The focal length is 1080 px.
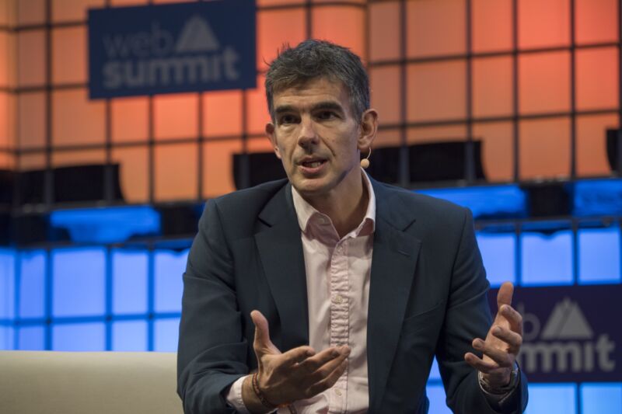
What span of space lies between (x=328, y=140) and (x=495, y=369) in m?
0.65

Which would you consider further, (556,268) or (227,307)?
(556,268)

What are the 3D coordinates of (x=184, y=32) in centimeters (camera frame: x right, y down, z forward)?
(-129, -178, 1095)

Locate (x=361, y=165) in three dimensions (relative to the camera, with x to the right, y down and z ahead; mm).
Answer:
(130, -105, 2752)

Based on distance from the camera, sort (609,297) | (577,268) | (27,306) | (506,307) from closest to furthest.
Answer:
(506,307)
(609,297)
(577,268)
(27,306)

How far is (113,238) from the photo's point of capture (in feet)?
40.6

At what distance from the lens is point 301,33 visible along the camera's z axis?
11.7 meters

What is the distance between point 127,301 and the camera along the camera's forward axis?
12125 millimetres

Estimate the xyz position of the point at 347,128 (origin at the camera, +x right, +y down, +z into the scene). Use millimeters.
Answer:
(88, -186, 2555)

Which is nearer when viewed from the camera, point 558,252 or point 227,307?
point 227,307

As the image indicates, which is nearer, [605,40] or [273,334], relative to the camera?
[273,334]

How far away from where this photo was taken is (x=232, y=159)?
11.9m

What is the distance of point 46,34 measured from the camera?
12.8 meters

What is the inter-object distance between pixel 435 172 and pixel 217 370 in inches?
337

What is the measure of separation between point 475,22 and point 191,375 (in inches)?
358

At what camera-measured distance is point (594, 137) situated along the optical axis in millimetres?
10586

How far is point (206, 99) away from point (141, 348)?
9.51 feet

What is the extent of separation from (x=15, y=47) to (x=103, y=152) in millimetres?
1889

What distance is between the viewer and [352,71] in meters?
2.54

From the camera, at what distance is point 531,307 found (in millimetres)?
8602

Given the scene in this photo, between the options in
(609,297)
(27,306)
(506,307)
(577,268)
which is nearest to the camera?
(506,307)

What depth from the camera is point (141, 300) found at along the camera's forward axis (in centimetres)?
1205

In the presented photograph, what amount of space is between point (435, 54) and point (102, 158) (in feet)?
13.3
